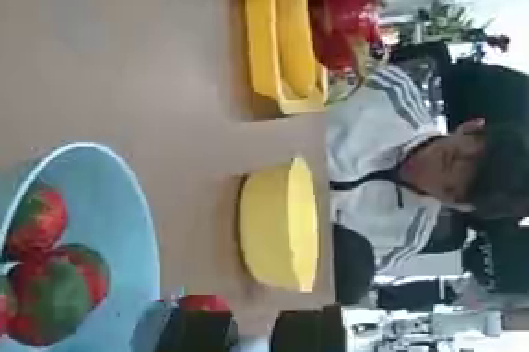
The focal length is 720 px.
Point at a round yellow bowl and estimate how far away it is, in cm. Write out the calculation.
Pixel: (279, 201)
Edges: (278, 166), (278, 286)
Span in the image = 286 - 166 = 120 px
True span ≈ 10.0 cm
Distance = focal length * true span / span in the image = 720 * 10.0 / 120 = 60.0 cm
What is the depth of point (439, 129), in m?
1.540
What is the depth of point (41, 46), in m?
0.327
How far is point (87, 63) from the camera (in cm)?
36.9
